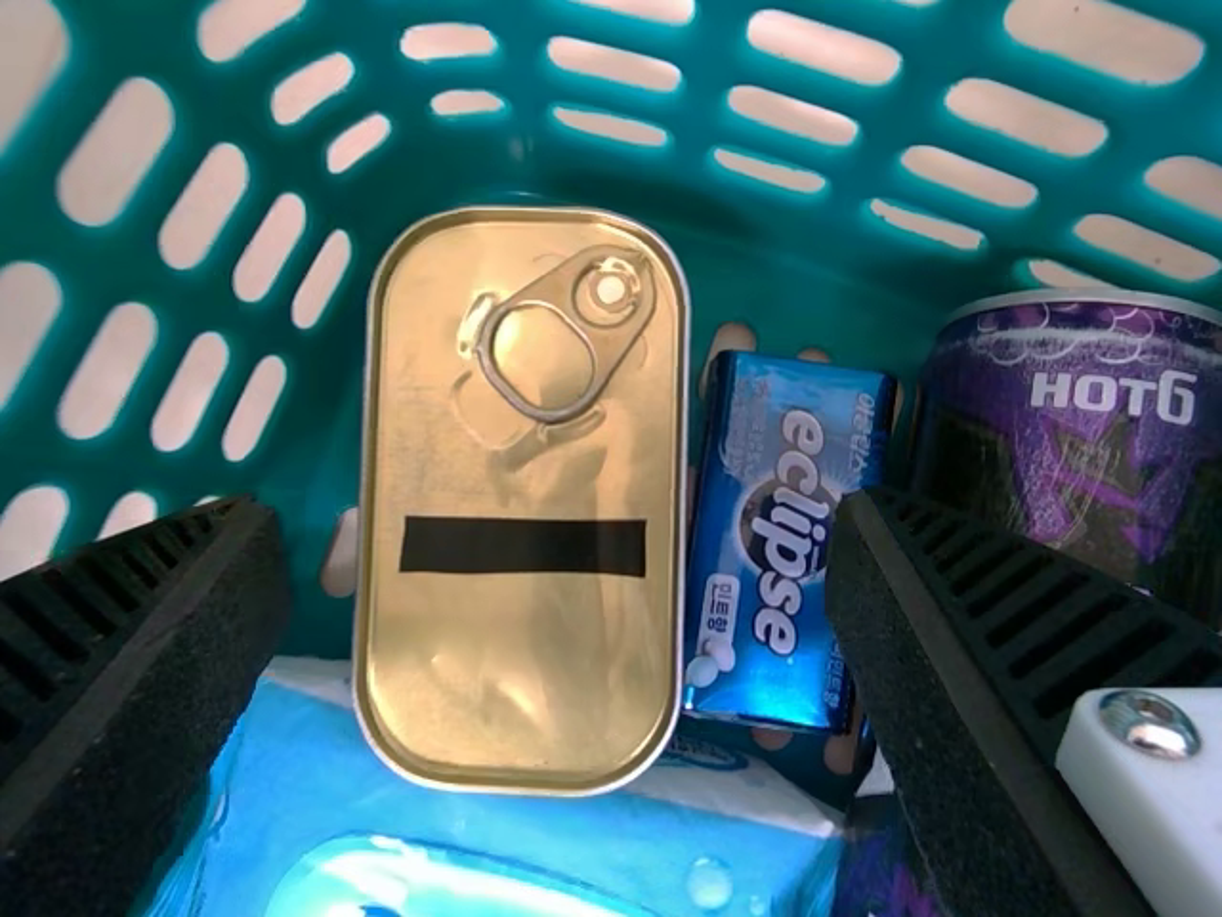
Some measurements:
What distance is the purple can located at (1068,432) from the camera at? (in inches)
5.0
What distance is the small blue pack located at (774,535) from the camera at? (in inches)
6.1
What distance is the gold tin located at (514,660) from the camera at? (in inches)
5.1
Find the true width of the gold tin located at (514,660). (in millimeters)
58
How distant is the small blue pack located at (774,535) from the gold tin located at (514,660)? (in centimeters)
6.0
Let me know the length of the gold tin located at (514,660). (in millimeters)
102
